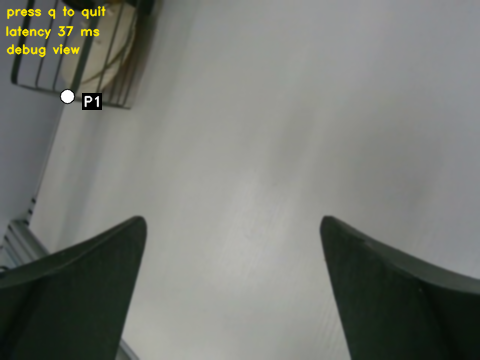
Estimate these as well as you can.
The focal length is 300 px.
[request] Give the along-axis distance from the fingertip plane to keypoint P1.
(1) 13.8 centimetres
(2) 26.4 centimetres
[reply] (2)
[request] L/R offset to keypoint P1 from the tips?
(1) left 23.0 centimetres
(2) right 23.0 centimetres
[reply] (1)
